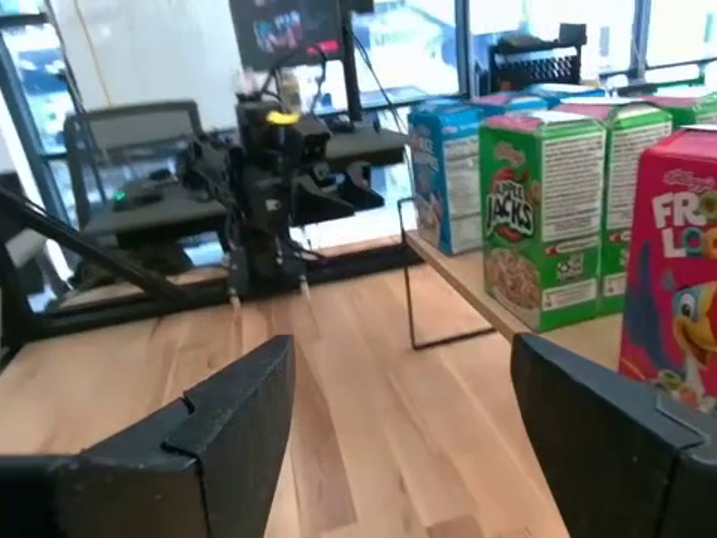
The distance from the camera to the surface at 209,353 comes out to 622 mm.
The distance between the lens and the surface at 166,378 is 578 mm.
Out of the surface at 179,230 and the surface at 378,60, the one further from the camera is the surface at 378,60.
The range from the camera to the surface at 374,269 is 797 mm.
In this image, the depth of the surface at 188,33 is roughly 2951 mm.
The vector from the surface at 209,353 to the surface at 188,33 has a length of 2917 mm.
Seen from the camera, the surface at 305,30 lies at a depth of 1147 mm.
